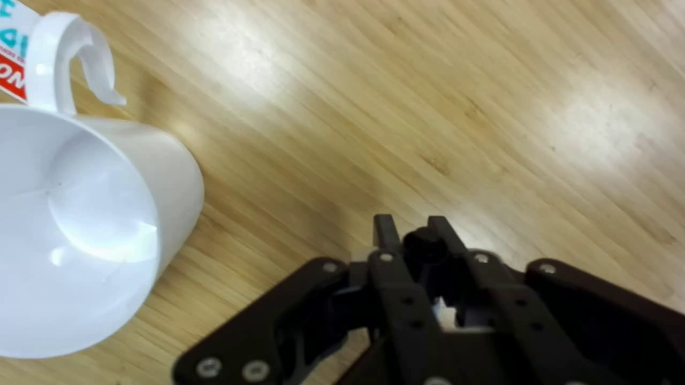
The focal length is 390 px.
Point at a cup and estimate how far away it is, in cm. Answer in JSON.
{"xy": [103, 187], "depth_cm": 18.0}
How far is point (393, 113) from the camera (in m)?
0.198
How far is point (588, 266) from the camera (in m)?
0.229
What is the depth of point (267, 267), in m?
0.204
